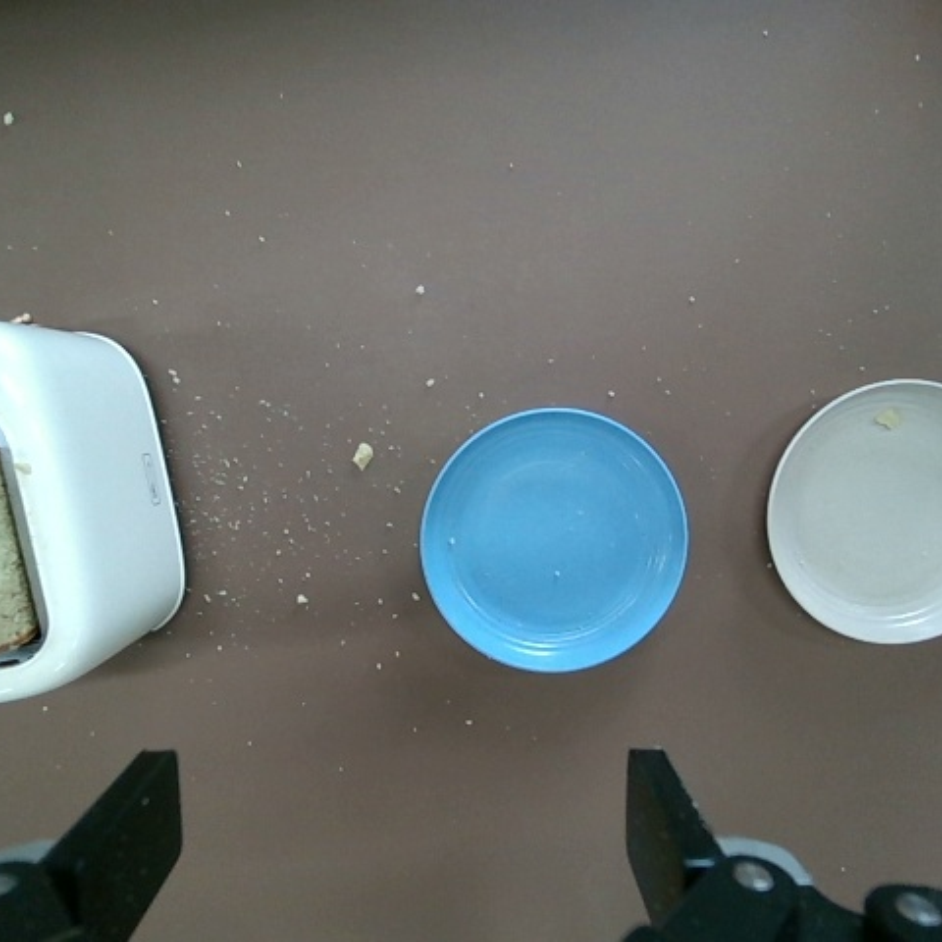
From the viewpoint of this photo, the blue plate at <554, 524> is 58 cm away.
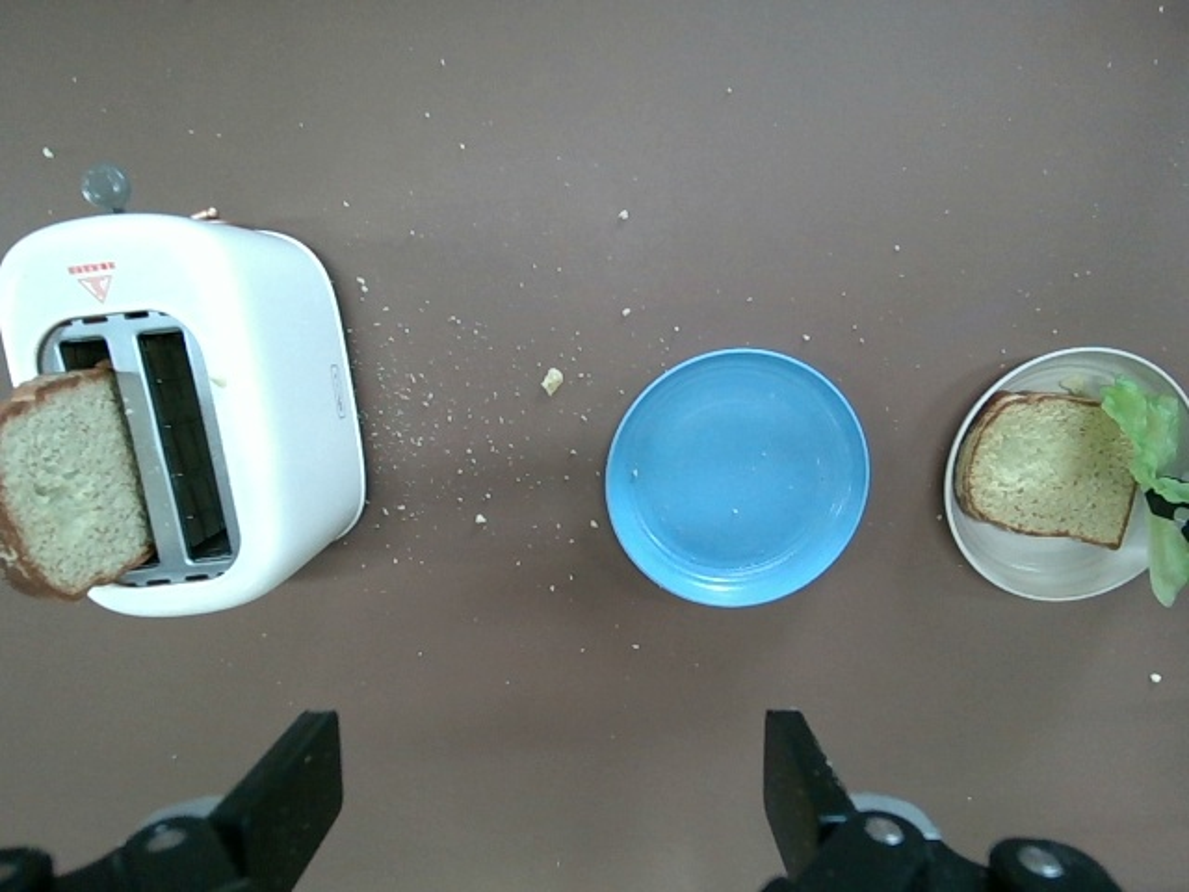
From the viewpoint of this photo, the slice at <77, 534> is 35 cm away.
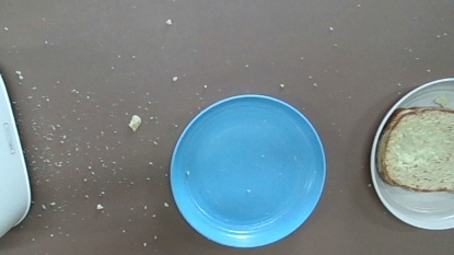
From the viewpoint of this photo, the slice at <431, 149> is 54 cm away.
